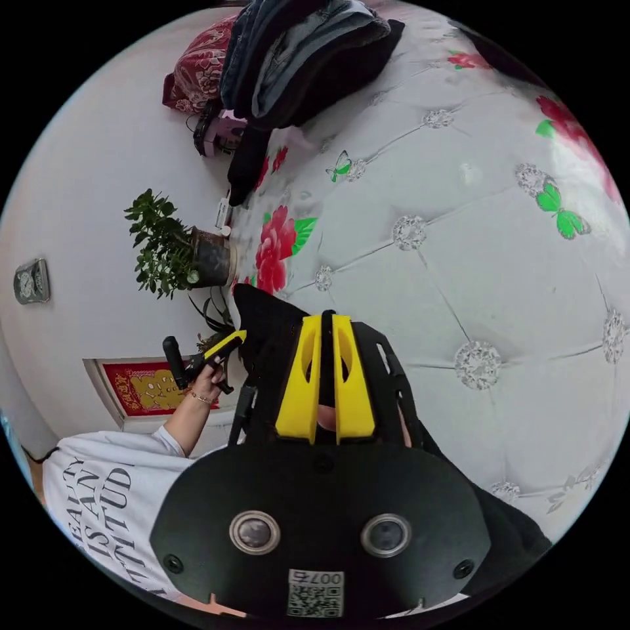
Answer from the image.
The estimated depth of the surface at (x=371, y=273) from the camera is 0.19 m.
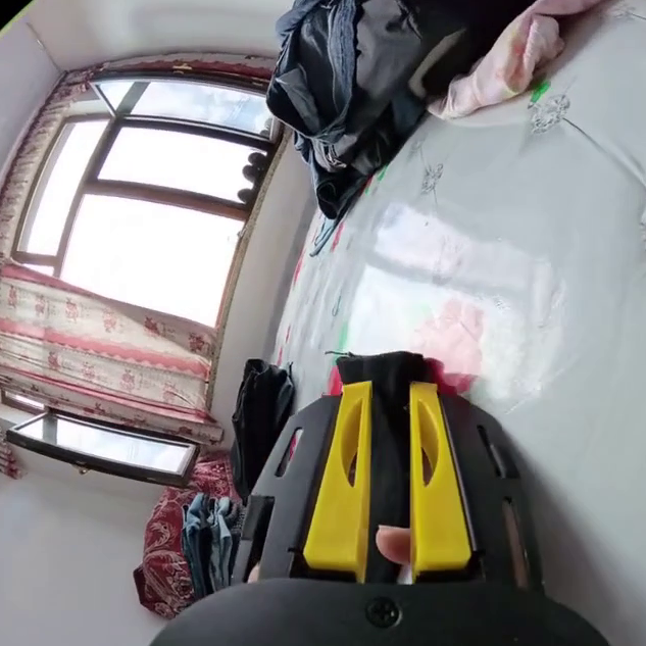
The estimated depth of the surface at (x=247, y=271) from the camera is 2.05 m.
